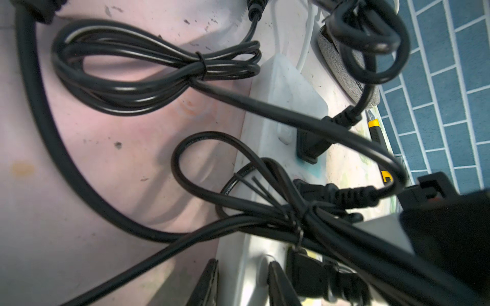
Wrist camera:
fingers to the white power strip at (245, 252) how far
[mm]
About 16 mm straight-line.
